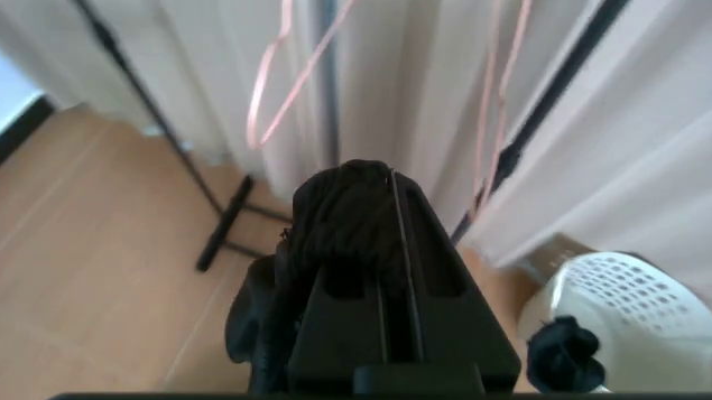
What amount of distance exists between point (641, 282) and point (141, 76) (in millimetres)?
1506

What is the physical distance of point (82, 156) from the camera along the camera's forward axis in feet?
4.95

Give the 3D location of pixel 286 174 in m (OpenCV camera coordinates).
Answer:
(-0.233, -0.086, 1.212)

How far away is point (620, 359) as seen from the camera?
3.532ft

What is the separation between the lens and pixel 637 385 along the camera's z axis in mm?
996

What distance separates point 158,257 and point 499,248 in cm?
117.6

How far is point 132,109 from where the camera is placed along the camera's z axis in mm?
1325

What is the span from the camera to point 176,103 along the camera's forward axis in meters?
1.12

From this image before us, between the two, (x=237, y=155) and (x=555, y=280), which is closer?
(x=555, y=280)

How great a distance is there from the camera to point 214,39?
800 mm

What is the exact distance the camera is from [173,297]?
1.23m

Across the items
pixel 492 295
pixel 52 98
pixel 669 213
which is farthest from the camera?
pixel 52 98

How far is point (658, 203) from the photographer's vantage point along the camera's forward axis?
743 millimetres

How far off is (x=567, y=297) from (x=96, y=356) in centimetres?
152.8

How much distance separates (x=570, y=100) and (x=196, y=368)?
122.1cm

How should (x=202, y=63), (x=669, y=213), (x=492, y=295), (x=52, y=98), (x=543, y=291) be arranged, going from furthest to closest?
(x=52, y=98), (x=492, y=295), (x=543, y=291), (x=202, y=63), (x=669, y=213)

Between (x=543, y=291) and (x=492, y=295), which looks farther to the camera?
(x=492, y=295)

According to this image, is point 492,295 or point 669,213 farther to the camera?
point 492,295

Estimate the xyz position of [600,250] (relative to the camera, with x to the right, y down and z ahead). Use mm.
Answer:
(658, 136, 978)

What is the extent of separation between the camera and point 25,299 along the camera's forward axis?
121.5 centimetres

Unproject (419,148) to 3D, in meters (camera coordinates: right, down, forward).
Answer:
(0.144, -0.117, 0.827)

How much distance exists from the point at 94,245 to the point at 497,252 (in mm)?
1427

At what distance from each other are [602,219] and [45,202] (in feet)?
6.20
